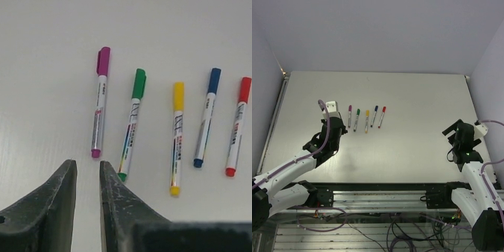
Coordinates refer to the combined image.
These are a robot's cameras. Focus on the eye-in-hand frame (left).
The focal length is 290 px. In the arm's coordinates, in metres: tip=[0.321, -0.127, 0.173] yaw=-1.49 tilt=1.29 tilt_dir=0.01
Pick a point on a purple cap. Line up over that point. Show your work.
Purple cap: pixel (102, 62)
Going straight down, the gripper lands at: (70, 213)
Gap right in the image ≈ 0.029 m
Gap up in the image ≈ 0.177 m
Image right, in the arm's axes = (cos(yaw), sin(yaw)) = (cos(-1.49), sin(-1.49)) = (0.081, -0.997)
Image up, in the arm's axes = (-sin(yaw), cos(yaw)) = (0.997, 0.081)
Move = gap right · image right + gap up · image up = 0.029 · (0.081, -0.997) + 0.177 · (0.997, 0.081) = (0.179, -0.015) m
Target = tip + move = (0.321, -0.127) + (0.179, -0.015) = (0.500, -0.142) m
Distance to move = √(0.179² + (-0.015)²) = 0.180 m
Lined up before moving (within 0.02 m)? 0.180 ≥ 0.02, so no
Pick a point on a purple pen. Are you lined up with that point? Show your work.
Purple pen: pixel (99, 105)
Going straight down, the gripper lands at: (70, 213)
Gap right in the image ≈ 0.027 m
Gap up in the image ≈ 0.118 m
Image right, in the arm's axes = (cos(yaw), sin(yaw)) = (cos(-1.49), sin(-1.49)) = (0.081, -0.997)
Image up, in the arm's axes = (-sin(yaw), cos(yaw)) = (0.997, 0.081)
Move = gap right · image right + gap up · image up = 0.027 · (0.081, -0.997) + 0.118 · (0.997, 0.081) = (0.120, -0.017) m
Target = tip + move = (0.321, -0.127) + (0.120, -0.017) = (0.441, -0.144) m
Distance to move = √(0.120² + (-0.017)²) = 0.121 m
Lined up (within 0.02 m)? 0.121 ≥ 0.02, so no
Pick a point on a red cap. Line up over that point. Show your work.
Red cap: pixel (244, 89)
Going straight down, the gripper lands at: (70, 213)
Gap right in the image ≈ 0.217 m
Gap up in the image ≈ 0.160 m
Image right, in the arm's axes = (cos(yaw), sin(yaw)) = (cos(-1.49), sin(-1.49)) = (0.081, -0.997)
Image up, in the arm's axes = (-sin(yaw), cos(yaw)) = (0.997, 0.081)
Move = gap right · image right + gap up · image up = 0.217 · (0.081, -0.997) + 0.160 · (0.997, 0.081) = (0.177, -0.203) m
Target = tip + move = (0.321, -0.127) + (0.177, -0.203) = (0.498, -0.330) m
Distance to move = √(0.177² + (-0.203)²) = 0.269 m
Lined up before moving (within 0.02 m)? 0.269 ≥ 0.02, so no
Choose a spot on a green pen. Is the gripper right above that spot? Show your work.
Green pen: pixel (130, 127)
Going straight down, the gripper lands at: (70, 213)
Gap right in the image ≈ 0.063 m
Gap up in the image ≈ 0.094 m
Image right, in the arm's axes = (cos(yaw), sin(yaw)) = (cos(-1.49), sin(-1.49)) = (0.081, -0.997)
Image up, in the arm's axes = (-sin(yaw), cos(yaw)) = (0.997, 0.081)
Move = gap right · image right + gap up · image up = 0.063 · (0.081, -0.997) + 0.094 · (0.997, 0.081) = (0.099, -0.055) m
Target = tip + move = (0.321, -0.127) + (0.099, -0.055) = (0.420, -0.182) m
Distance to move = √(0.099² + (-0.055)²) = 0.113 m
Lined up (within 0.02 m)? 0.113 ≥ 0.02, so no
